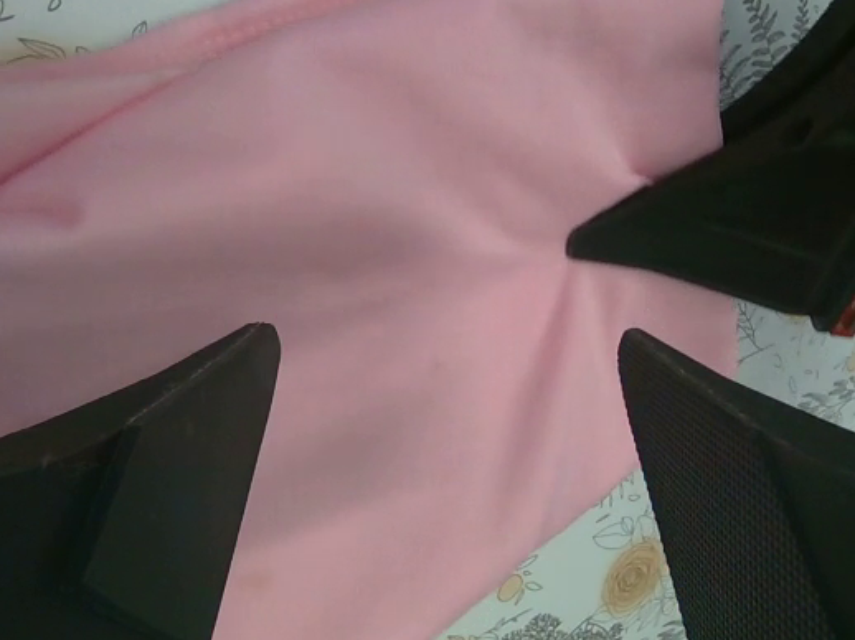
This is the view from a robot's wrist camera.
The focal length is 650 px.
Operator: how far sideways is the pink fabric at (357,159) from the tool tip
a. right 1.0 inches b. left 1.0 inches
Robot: b.
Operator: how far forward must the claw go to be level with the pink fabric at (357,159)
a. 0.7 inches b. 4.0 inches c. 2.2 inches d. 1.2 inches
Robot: c.
